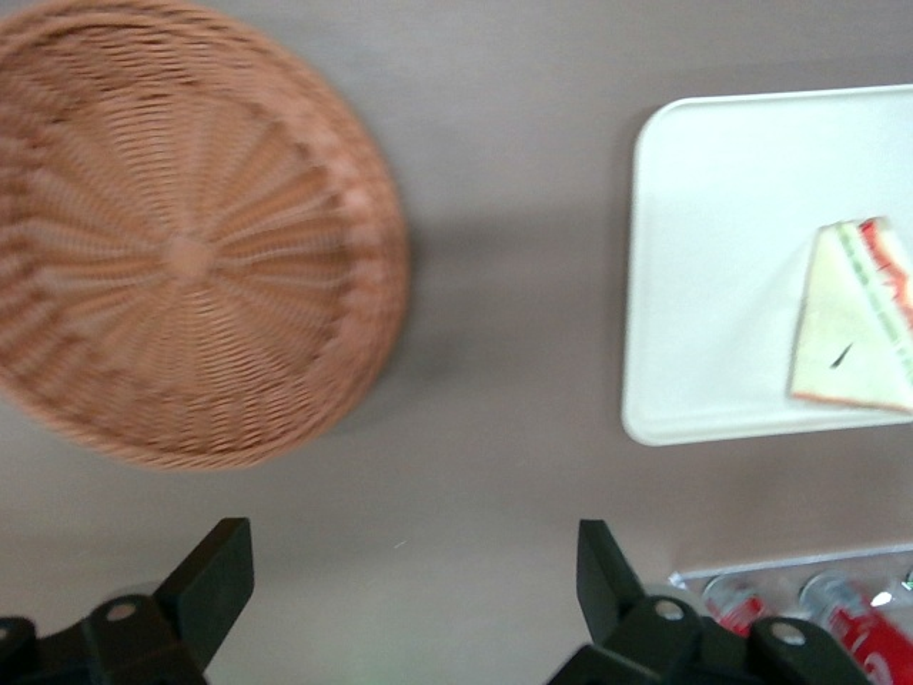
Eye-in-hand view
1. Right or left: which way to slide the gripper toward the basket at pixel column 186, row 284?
Left, as far as I can tell.
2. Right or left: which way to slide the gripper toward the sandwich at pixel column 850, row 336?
Right, as far as I can tell.
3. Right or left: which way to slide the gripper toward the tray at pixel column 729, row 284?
Right, as far as I can tell.
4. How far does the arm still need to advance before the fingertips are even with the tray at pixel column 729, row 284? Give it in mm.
Around 273 mm to go.
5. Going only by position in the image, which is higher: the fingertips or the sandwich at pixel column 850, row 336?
In the image, the sandwich at pixel column 850, row 336 appears higher than the fingertips.
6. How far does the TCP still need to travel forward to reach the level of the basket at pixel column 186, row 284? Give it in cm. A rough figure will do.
24 cm along the approach axis.
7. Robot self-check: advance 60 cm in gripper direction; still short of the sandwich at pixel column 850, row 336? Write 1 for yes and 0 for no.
0
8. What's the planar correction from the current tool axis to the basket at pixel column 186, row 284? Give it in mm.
You'd move 183 mm left and 60 mm up.
